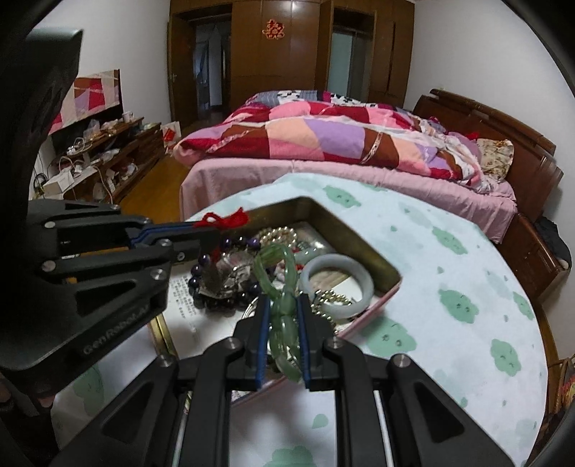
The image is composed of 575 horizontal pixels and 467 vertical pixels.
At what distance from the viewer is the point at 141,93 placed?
5.674ft

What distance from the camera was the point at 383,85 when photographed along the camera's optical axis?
2331 mm

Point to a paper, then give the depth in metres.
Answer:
(183, 294), 0.189 metres

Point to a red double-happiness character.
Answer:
(272, 28)

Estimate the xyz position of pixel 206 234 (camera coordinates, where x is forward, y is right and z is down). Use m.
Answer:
(0.135, -0.047, -0.007)

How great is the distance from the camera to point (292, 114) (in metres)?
0.926

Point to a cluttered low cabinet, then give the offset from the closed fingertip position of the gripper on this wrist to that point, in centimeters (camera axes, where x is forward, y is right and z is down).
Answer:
(107,154), offset (101.4, -127.7, -70.8)

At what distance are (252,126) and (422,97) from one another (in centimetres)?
252.1

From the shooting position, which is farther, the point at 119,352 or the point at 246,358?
the point at 119,352

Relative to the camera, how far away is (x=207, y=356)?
0.069 meters

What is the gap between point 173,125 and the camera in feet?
7.789

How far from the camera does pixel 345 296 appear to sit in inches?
8.06

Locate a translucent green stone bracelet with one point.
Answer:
(283,323)

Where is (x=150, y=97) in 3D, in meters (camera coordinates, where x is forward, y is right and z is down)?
(1.940, -1.634, -1.854)

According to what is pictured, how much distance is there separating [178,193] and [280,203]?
4.963ft

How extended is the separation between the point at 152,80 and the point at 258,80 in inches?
57.18

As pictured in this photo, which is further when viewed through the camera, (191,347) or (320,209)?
(320,209)

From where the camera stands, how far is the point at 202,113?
3.505 m

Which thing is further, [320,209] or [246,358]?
[320,209]

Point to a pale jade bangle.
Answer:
(337, 287)

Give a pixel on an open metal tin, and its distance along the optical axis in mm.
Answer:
[363, 244], 207 mm

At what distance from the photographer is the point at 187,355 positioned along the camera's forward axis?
14.9 cm

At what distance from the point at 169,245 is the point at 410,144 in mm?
1136
